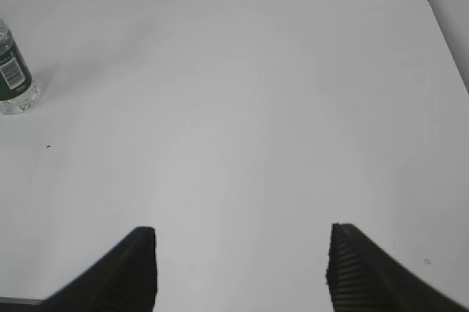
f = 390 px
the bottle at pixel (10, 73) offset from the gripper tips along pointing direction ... 32.7 cm
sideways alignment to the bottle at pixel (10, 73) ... left: 24.2 cm
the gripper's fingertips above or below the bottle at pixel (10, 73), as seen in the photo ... below
